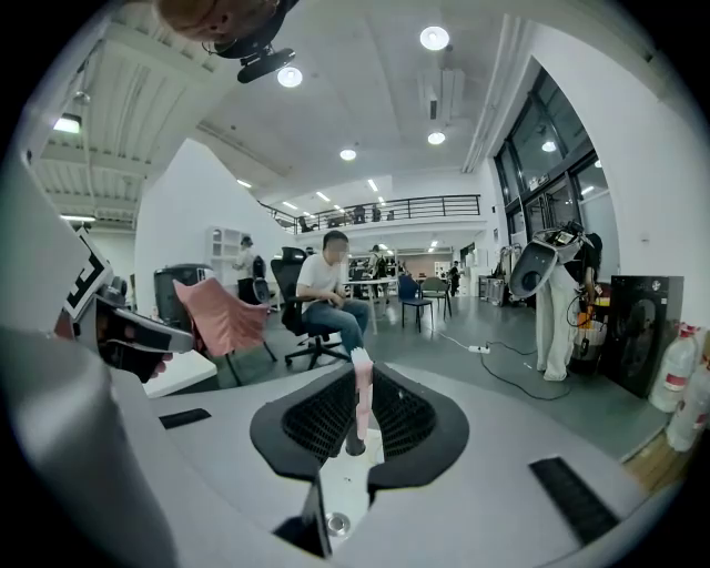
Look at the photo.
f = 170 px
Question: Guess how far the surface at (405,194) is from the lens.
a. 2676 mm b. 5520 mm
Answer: b.

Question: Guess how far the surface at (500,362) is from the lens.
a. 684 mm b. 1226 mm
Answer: b.

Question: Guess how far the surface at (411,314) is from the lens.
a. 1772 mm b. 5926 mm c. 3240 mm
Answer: c.

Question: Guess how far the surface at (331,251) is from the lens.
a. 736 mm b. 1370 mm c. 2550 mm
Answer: b.

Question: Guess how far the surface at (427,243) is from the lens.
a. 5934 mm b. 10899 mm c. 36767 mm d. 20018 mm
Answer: a.

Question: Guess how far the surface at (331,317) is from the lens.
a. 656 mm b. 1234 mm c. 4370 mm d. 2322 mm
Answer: b.

